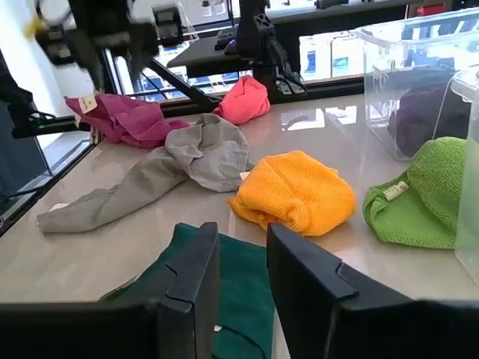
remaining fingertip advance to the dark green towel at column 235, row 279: 5 inches.
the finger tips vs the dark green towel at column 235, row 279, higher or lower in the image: Higher.
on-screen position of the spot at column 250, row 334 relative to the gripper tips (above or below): Below.
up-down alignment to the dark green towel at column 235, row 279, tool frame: 4 inches down.
